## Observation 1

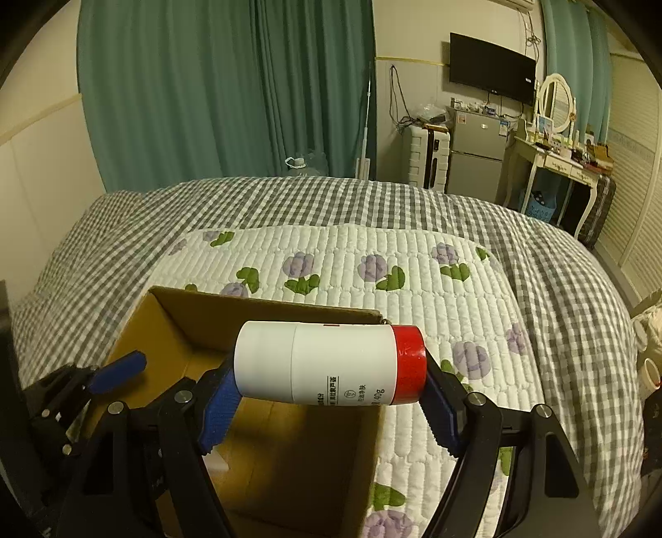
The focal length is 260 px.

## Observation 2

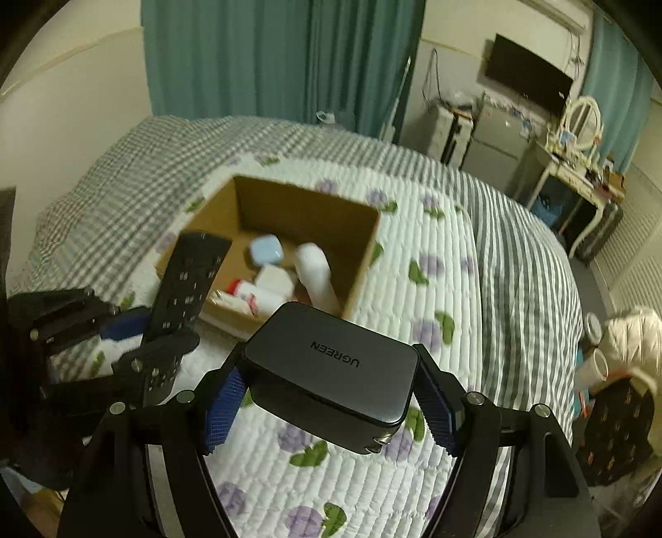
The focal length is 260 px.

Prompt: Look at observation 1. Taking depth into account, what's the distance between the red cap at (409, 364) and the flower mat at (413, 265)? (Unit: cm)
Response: 26.7 cm

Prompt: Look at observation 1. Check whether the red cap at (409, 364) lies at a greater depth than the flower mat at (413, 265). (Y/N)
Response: N

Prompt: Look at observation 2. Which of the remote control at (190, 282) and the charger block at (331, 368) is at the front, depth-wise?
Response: the charger block

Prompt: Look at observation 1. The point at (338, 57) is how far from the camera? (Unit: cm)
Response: 149.2 cm

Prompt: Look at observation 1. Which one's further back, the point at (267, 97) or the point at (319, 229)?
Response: the point at (267, 97)

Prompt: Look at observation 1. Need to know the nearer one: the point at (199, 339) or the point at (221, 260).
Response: the point at (199, 339)

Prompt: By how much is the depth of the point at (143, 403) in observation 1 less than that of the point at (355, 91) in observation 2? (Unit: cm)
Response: 164.2 cm

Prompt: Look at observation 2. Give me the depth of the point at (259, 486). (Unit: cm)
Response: 20.7 cm

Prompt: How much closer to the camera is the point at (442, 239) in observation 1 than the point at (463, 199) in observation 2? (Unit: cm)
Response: 13.8 cm

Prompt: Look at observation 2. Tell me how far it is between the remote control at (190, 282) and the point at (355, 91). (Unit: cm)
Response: 239.7 cm

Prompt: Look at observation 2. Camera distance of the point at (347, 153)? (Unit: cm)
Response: 56.0 cm

